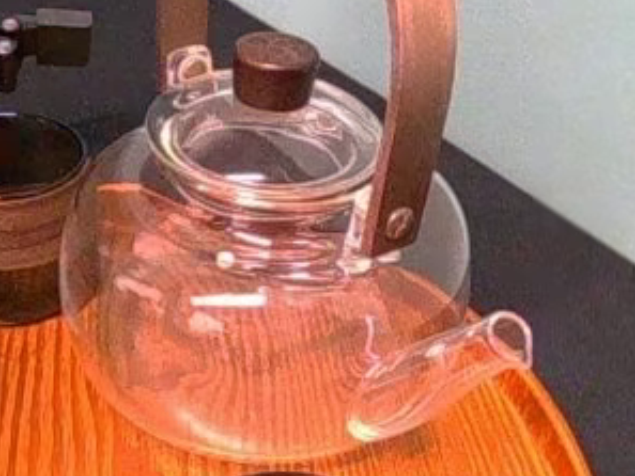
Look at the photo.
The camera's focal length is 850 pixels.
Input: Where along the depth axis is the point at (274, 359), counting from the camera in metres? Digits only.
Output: 0.250
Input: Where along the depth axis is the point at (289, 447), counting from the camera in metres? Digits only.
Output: 0.260
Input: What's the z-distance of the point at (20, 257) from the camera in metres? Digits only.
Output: 0.307
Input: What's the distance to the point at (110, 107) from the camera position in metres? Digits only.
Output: 0.501
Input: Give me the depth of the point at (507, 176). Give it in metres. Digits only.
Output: 0.479
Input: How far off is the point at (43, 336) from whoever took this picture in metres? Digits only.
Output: 0.322
